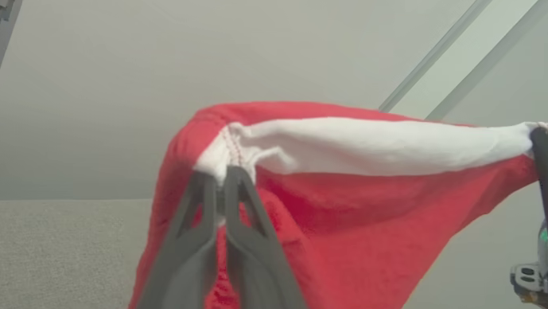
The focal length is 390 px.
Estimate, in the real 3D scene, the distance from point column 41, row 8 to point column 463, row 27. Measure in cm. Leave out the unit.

92.2

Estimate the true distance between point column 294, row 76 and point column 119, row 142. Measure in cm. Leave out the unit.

39.3

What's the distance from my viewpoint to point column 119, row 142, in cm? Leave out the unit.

72.4

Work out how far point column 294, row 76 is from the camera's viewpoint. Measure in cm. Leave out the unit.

85.9

